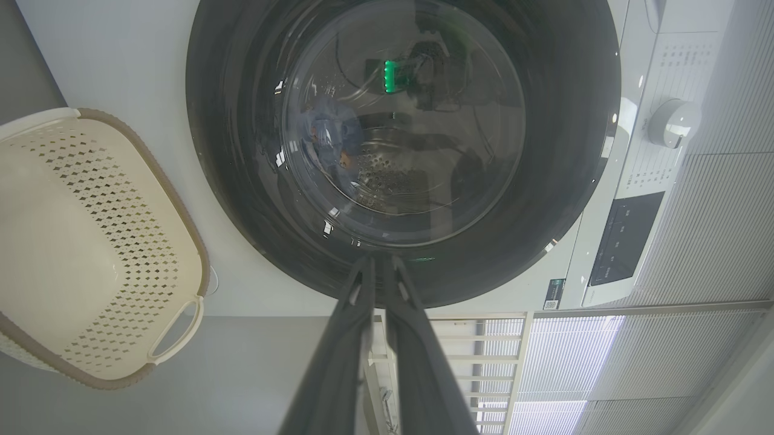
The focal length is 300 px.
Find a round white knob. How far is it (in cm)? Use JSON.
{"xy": [673, 121], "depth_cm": 33.4}
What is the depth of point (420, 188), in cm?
41.8
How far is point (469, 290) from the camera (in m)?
0.419
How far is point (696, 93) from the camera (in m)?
0.325
